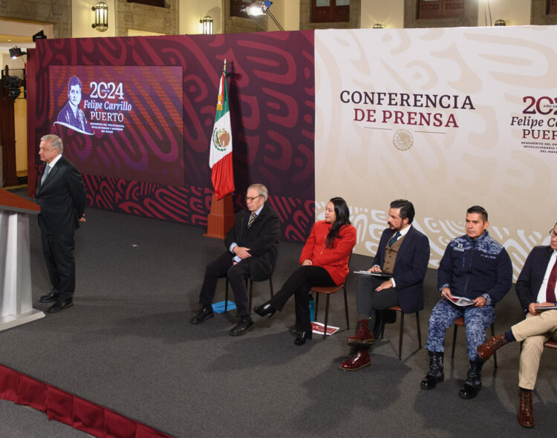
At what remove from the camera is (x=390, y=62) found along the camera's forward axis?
6.86m

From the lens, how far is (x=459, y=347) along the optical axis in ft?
15.8

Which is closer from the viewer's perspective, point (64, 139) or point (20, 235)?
point (20, 235)

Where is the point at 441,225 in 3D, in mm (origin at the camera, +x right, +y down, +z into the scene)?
(1597, 62, 6816)

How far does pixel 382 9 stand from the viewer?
15.1 m

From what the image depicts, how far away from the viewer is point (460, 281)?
439 centimetres

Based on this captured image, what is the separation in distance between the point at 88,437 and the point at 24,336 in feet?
5.05

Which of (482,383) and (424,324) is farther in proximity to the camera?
(424,324)

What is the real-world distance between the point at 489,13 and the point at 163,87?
807 centimetres

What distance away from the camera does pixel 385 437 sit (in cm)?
357

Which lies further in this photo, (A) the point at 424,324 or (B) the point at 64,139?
(B) the point at 64,139

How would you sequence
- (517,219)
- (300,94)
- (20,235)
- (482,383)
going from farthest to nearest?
(300,94)
(517,219)
(20,235)
(482,383)

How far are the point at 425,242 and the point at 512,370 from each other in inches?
38.4

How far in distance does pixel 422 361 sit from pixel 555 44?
3.10m

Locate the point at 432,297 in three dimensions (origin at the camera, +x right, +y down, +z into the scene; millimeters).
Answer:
(1342, 682, 6059)

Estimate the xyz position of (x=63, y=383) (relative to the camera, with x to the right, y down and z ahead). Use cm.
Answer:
(-129, 99, 418)

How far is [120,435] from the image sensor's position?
3.71m

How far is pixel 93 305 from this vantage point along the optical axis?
5703 millimetres

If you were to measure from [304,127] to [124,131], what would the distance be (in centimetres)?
288

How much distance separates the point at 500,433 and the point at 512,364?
1.01m

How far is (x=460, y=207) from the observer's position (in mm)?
6660

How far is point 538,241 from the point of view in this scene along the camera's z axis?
20.6ft

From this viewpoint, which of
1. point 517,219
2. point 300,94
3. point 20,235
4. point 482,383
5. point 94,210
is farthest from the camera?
point 94,210
